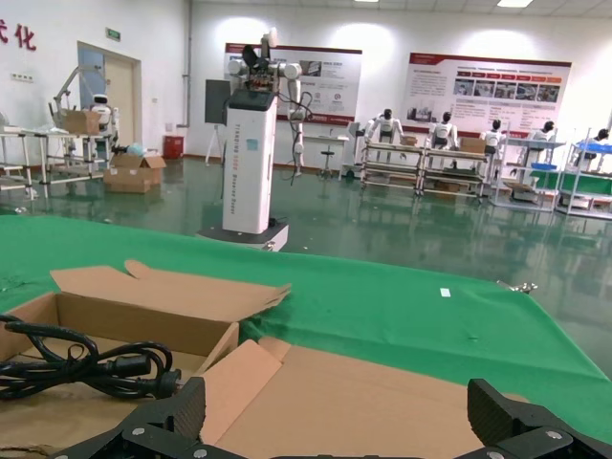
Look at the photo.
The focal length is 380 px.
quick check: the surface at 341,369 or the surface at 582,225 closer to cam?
The surface at 341,369.
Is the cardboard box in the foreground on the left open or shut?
It is open, with its flaps spread out.
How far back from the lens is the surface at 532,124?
610 centimeters.
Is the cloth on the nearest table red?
No, it's green.
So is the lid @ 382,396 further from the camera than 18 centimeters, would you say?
Yes.
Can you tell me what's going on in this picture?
A gripper's view over a green-covered table with an open cardboard box holding black cables, in a large room with a tall white robot and several more robots near tables along the back wall.
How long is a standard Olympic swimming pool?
50 metres
